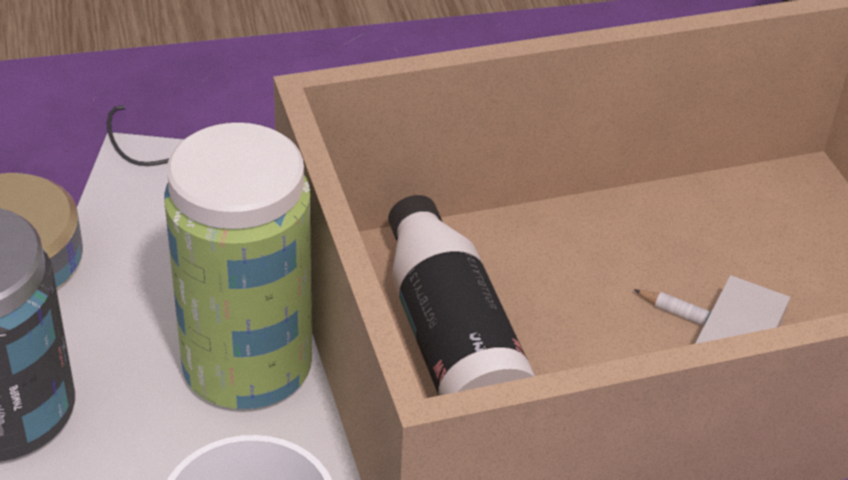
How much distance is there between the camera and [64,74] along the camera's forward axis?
1.02m

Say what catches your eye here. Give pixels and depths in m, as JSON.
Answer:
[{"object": "jar", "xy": [240, 264], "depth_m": 0.725}]

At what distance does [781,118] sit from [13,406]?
0.51 m

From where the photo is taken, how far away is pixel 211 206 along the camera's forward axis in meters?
0.70

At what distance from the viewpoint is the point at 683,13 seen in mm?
1101

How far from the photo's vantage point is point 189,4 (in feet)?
7.38

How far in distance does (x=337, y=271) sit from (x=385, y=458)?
99 mm

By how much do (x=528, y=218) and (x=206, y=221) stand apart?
0.893 ft

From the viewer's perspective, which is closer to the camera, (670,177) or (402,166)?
(402,166)

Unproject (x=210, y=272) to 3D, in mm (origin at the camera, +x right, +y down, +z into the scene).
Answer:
(-105, 16, 731)

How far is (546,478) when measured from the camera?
70.7 centimetres

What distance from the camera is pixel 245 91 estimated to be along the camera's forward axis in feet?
3.32

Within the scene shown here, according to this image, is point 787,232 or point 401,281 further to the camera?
point 787,232

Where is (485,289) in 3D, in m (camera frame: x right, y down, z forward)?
(0.034, 0.027, 0.811)

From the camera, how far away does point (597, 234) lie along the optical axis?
91.7 cm

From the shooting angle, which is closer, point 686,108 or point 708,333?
point 708,333

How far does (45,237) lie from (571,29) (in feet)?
1.40

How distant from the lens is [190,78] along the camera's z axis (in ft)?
3.34
